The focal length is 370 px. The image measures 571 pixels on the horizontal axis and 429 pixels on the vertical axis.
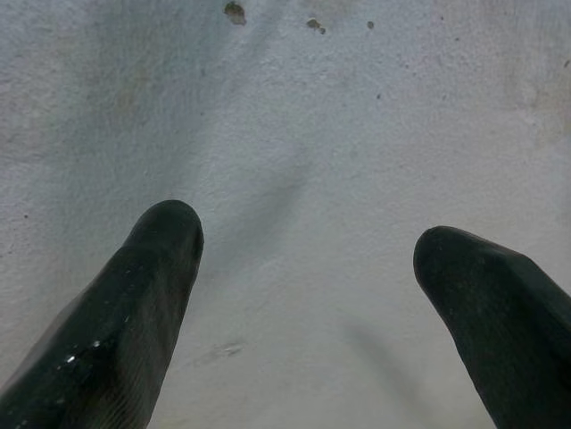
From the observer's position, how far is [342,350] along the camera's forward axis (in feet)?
0.928

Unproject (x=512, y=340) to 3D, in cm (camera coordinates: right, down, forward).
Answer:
(4.3, 2.4, 6.7)

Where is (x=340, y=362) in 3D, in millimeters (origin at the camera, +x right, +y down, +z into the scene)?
(43, 118, 290)

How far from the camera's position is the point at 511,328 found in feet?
0.222

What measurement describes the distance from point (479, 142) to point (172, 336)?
0.205 metres

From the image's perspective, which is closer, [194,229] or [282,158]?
[194,229]

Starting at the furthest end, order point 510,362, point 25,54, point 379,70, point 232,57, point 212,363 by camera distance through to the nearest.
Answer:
point 212,363
point 379,70
point 232,57
point 25,54
point 510,362

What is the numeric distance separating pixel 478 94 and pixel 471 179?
56mm

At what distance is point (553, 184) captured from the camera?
0.863 ft

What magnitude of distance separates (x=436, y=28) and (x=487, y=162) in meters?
0.097

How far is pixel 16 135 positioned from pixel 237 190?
0.087 meters

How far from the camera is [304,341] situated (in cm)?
26.2

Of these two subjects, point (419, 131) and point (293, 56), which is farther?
point (419, 131)

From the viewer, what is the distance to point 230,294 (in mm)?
211

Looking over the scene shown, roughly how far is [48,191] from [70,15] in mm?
65

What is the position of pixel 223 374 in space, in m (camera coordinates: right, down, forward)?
(-0.042, 0.108, 0.246)

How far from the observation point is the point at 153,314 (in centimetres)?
6.7

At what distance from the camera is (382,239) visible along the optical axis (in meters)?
0.232

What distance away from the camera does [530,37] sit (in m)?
0.188

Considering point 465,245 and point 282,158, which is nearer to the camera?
point 465,245

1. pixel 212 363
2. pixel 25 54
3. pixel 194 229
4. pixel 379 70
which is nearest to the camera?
pixel 194 229

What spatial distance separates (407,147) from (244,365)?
0.583 feet

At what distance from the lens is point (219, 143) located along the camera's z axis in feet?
0.517
